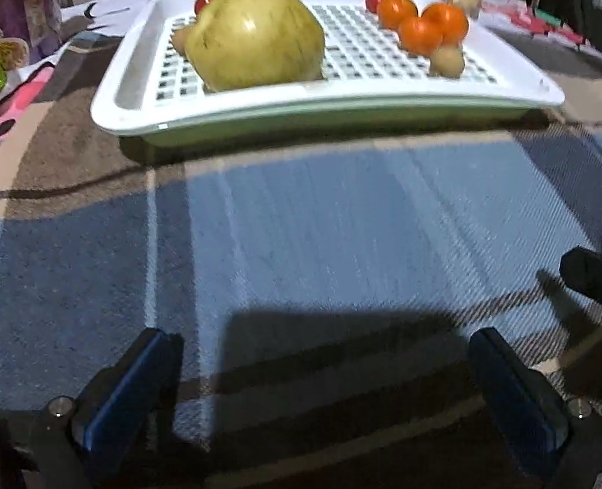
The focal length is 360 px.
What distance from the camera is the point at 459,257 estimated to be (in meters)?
0.151

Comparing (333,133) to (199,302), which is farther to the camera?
(333,133)

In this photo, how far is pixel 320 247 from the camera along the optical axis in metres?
0.151

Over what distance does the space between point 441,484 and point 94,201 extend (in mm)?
197

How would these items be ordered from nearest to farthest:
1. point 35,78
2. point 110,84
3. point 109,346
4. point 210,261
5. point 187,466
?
1. point 187,466
2. point 109,346
3. point 210,261
4. point 110,84
5. point 35,78

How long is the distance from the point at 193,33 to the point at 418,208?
149 millimetres

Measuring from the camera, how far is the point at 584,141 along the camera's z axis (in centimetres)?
22.1

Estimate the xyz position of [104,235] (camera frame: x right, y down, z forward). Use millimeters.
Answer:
(-92, -3, 148)

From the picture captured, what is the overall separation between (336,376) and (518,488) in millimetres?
86

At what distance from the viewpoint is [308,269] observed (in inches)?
5.71

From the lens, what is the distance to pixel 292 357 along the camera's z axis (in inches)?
4.85

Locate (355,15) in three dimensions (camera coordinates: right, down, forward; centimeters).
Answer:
(5.2, -23.0, 30.2)

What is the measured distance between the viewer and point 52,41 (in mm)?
282

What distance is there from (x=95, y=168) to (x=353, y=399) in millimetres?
177

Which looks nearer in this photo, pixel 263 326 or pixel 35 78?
pixel 263 326

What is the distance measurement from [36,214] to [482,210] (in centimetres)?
23.8

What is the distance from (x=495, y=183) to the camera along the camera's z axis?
181mm

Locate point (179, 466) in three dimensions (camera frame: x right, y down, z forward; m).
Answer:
(-0.041, 0.074, 0.097)

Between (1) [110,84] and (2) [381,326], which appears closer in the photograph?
(2) [381,326]

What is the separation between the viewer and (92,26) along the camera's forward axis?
1.074 ft

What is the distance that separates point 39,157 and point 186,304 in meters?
0.143

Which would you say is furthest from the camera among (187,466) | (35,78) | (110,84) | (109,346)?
(35,78)

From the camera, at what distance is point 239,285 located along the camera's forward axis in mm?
139
